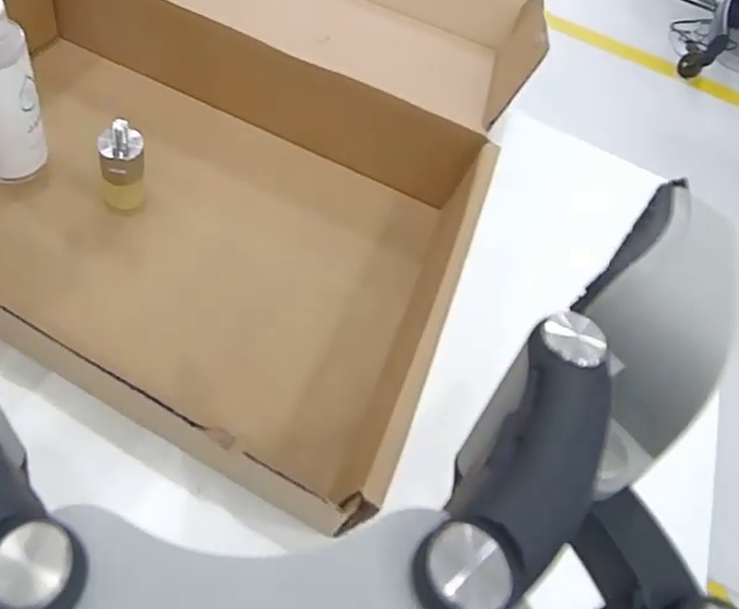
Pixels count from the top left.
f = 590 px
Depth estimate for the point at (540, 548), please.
7.6 cm
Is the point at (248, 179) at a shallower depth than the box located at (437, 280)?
no
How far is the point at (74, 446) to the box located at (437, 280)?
18.4 cm
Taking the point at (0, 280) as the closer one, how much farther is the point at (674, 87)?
139.1 cm
